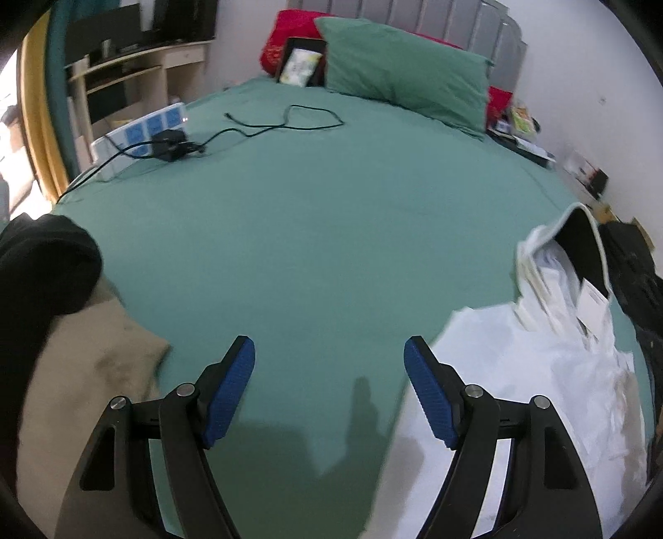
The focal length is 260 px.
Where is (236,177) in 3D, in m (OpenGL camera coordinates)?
(-0.115, 0.117, -0.290)

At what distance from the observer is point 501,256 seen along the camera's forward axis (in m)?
0.264

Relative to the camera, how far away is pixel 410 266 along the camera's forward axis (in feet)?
0.751

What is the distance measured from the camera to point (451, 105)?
684 mm

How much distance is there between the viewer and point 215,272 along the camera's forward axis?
194 millimetres

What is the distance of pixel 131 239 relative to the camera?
0.202 meters

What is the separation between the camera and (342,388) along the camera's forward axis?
150mm

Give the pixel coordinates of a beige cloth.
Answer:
(83, 373)

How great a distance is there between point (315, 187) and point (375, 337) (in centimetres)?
19.5

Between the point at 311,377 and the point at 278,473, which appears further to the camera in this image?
the point at 311,377

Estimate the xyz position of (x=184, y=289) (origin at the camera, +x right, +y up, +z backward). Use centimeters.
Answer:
(-11.3, -1.4, -17.9)

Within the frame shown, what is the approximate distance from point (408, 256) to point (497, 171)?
49.3 centimetres

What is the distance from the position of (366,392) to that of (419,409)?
1.53 inches

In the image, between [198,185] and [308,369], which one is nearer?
[308,369]

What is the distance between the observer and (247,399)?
0.136m

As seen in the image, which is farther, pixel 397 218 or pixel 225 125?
pixel 225 125

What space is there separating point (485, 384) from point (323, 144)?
1.319 feet

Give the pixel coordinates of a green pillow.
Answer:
[406,71]

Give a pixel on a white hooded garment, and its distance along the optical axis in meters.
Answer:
[539, 353], 0.168 meters

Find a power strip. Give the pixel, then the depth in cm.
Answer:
[141, 133], 28.2 cm

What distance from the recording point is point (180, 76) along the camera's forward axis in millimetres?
1001

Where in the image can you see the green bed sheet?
(311, 228)
